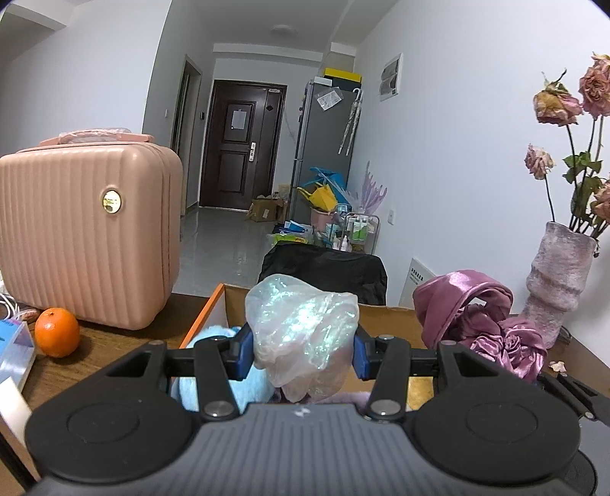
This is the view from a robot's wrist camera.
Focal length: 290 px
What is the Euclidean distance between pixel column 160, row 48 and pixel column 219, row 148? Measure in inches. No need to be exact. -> 93 inches
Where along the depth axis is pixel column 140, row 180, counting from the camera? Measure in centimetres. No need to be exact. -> 25 centimetres
